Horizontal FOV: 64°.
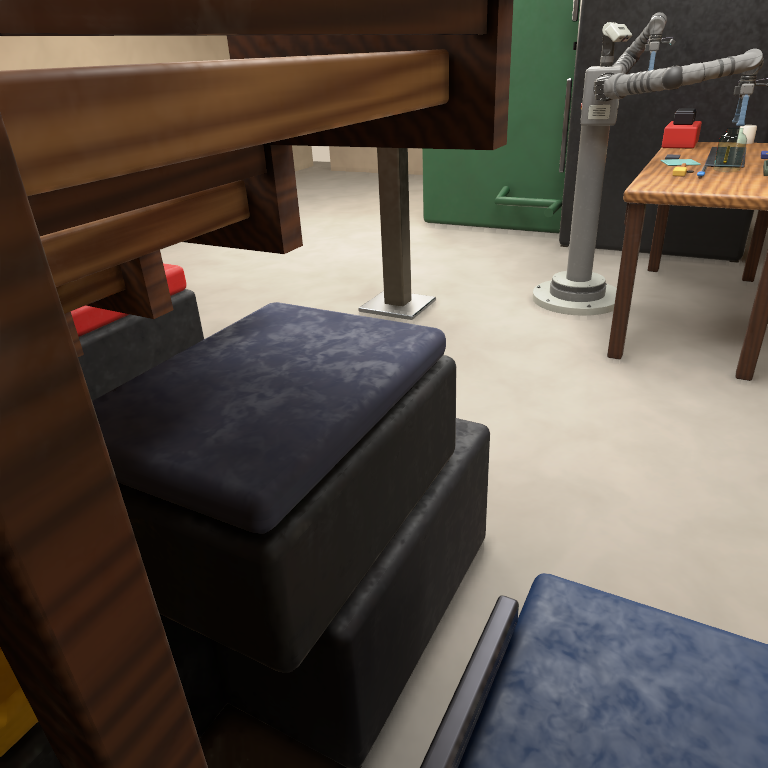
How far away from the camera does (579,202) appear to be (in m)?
3.516

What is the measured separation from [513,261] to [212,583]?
3.969 m

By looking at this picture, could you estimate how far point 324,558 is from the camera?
1.088 meters

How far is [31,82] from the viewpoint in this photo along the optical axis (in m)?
0.469

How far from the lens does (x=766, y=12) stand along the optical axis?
3.651 m

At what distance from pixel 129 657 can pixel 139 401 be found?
0.744 m

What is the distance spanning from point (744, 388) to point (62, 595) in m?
2.991

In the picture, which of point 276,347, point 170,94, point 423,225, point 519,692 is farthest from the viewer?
point 423,225

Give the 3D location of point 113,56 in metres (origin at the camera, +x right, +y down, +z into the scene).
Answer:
(-2.611, -3.162, 5.884)

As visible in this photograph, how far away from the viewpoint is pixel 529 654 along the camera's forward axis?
1.070 m

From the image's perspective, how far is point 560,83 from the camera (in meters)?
4.650

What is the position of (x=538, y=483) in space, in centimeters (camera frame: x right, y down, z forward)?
(57.0, 36.7, 224.7)

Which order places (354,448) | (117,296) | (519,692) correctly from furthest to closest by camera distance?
1. (117,296)
2. (354,448)
3. (519,692)

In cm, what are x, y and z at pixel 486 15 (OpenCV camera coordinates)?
(17.5, -63.0, 104.2)

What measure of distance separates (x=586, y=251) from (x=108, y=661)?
11.699ft

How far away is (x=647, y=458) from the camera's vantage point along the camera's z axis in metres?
2.351

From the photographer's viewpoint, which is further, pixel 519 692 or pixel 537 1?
pixel 537 1

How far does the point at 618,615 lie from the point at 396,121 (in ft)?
3.401

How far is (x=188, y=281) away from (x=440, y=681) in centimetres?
369.0

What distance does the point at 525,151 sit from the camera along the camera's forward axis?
498.9 cm

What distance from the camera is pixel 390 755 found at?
1401mm

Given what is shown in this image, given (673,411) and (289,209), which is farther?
(673,411)

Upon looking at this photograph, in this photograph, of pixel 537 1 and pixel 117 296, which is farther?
pixel 537 1
